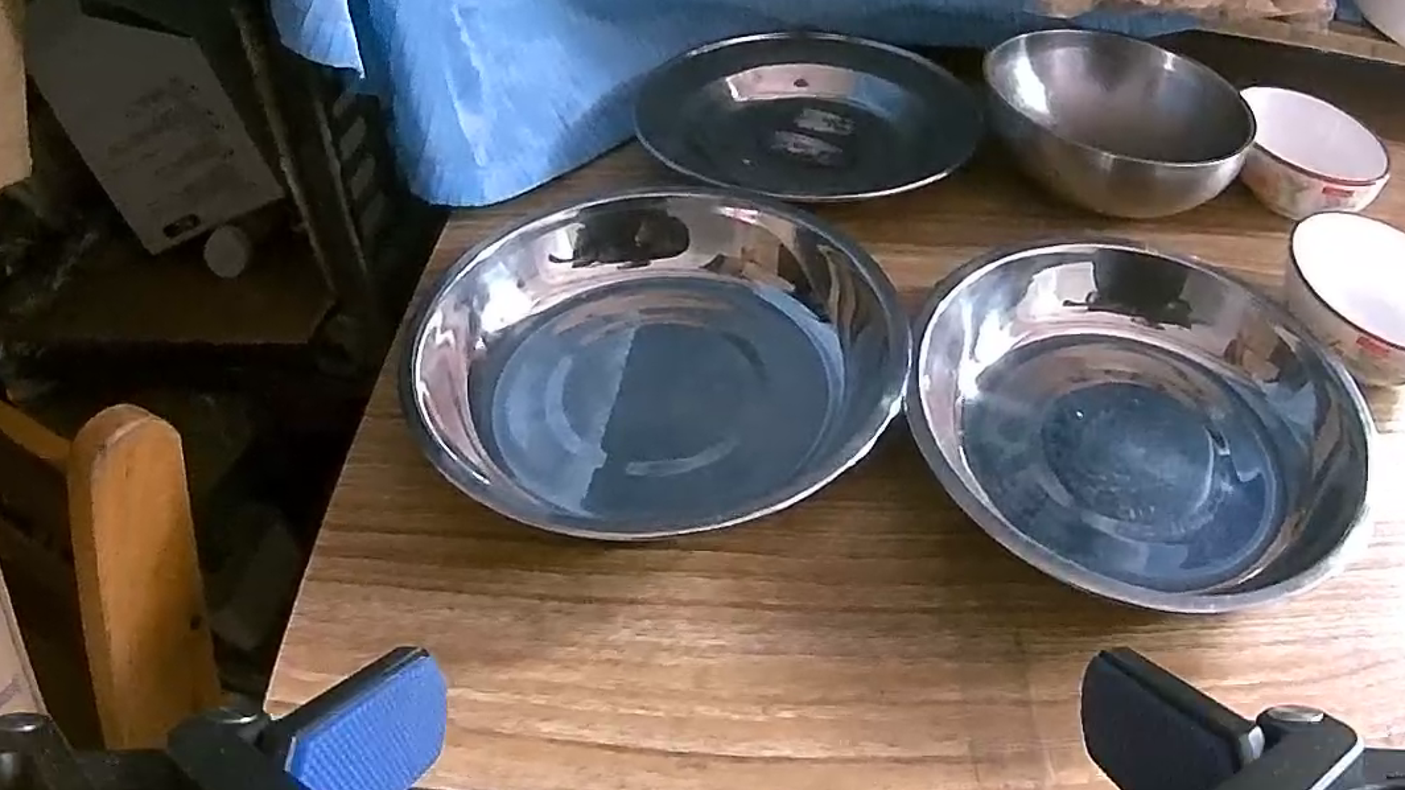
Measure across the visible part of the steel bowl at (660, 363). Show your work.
Physical span: about 17.0 cm
Edge pixels: (401, 399), (907, 327)
Span in pixels = sqrt((907 - 401)^2 + (399 - 327)^2) = 511 px
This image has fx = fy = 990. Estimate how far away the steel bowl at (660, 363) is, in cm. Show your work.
Distance from the camera = focal length * physical span / span in pixels = 990 * 17.0 / 511 = 32.9 cm
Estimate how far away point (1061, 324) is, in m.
0.360
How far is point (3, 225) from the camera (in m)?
0.457
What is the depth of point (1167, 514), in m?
0.308
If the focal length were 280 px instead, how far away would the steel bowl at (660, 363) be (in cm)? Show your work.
Distance from the camera = focal length * physical span / span in pixels = 280 * 17.0 / 511 = 9.3 cm
